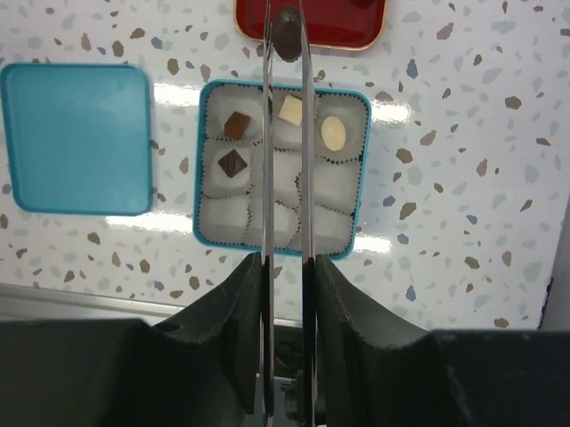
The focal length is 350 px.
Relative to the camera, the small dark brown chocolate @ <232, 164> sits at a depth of 42.3 cm.
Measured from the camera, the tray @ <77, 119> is 43.7 cm away.
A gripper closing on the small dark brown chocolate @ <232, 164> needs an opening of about 2.7 cm.
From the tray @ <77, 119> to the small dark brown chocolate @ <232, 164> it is 20.8 cm.
